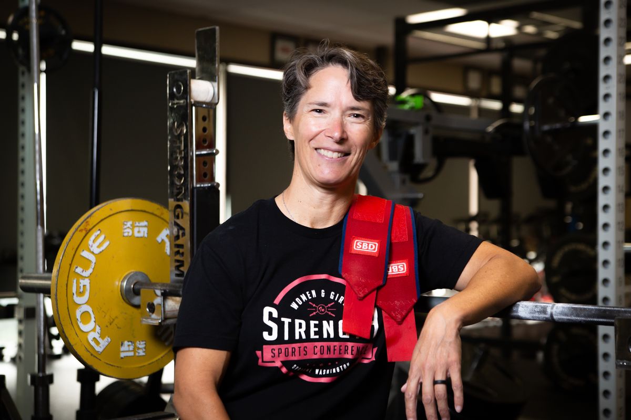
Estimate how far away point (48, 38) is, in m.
3.09
